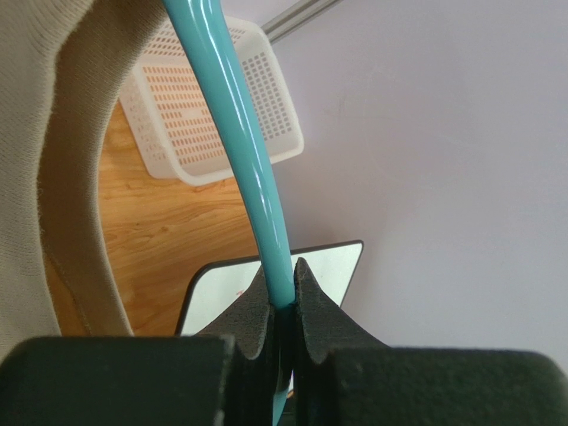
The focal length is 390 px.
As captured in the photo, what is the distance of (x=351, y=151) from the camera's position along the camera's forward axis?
2.410 ft

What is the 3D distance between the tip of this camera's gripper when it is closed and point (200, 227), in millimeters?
520

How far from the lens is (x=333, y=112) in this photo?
739 millimetres

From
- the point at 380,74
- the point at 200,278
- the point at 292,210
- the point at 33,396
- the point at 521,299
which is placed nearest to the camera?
the point at 33,396

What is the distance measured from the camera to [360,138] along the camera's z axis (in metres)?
0.720

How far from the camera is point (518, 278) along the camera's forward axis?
0.607 m

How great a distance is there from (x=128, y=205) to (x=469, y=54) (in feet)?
1.849

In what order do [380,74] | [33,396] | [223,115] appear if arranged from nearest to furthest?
[33,396]
[223,115]
[380,74]

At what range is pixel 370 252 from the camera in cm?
74.9

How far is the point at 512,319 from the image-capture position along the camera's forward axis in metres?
0.622

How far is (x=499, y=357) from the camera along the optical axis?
3.3cm

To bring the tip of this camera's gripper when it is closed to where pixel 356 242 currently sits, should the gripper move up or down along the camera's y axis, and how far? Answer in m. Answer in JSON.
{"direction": "down", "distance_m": 0.032}

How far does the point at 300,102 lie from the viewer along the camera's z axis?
779 millimetres

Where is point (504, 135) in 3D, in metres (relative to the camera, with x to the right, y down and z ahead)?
(0.338, -0.119, 0.583)

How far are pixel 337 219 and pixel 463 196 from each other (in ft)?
0.797

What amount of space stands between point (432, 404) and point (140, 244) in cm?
56.7

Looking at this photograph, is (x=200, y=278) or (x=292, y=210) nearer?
(x=200, y=278)

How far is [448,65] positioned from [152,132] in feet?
1.533

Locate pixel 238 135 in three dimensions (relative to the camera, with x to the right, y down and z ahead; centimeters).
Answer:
(-0.9, -1.5, 7.7)

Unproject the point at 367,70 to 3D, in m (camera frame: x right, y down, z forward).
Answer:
(0.150, -0.255, 0.687)

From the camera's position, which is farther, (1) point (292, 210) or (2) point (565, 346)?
(1) point (292, 210)

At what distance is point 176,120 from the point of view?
2.154 feet

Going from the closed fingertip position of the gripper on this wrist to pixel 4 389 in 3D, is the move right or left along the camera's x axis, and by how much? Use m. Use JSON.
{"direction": "left", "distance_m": 0.024}

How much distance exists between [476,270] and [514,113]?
0.256 meters

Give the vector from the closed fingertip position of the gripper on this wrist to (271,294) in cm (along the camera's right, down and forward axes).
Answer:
(-0.4, 0.1, -4.9)

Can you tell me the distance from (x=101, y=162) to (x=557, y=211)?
2.181 ft

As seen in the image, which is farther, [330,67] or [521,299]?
[330,67]
